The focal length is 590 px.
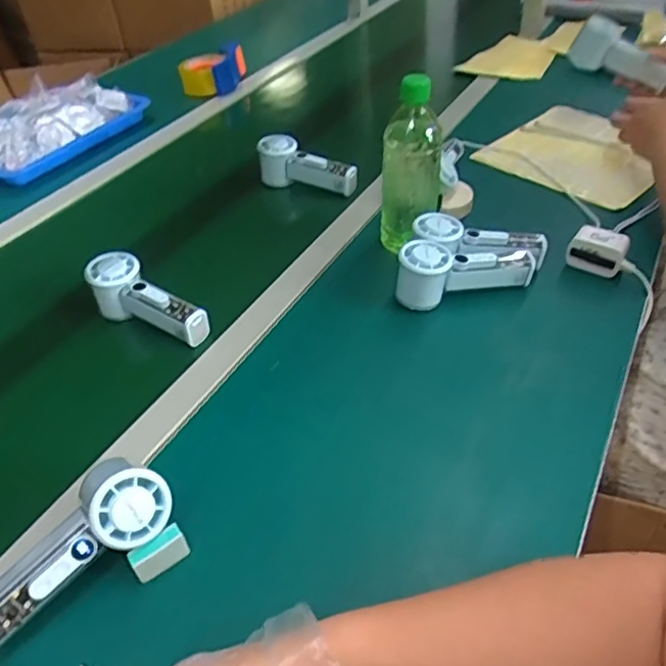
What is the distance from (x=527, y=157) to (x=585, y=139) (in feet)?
0.458

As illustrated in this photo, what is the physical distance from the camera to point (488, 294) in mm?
672

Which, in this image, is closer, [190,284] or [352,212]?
[352,212]

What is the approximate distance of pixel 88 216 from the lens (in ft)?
3.486

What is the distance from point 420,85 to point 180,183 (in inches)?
20.64

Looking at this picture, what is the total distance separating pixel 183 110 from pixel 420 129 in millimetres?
729

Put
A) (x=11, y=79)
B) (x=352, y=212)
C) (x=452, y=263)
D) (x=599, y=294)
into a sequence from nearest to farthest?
(x=452, y=263), (x=599, y=294), (x=352, y=212), (x=11, y=79)

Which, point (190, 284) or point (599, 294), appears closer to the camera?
point (599, 294)

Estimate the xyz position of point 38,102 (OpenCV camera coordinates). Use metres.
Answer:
(-0.537, -0.420, 1.082)

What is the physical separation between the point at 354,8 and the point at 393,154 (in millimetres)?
1036

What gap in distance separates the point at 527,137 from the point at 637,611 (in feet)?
2.771

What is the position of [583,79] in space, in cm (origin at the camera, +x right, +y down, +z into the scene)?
(44.5, -45.0, 105.2)

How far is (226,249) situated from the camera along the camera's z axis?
1.064 m

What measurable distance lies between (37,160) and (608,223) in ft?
2.844

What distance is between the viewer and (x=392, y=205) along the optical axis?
2.301 feet

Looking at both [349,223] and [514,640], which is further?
[349,223]

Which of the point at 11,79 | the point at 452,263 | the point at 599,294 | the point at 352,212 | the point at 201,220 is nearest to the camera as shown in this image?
the point at 452,263

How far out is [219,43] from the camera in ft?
3.947

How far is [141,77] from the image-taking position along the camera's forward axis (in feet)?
3.734

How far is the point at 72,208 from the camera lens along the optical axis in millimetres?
1052

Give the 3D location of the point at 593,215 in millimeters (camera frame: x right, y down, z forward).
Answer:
(355, -161, 807)

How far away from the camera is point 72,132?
99.4 cm

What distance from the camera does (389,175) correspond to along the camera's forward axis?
0.671 meters
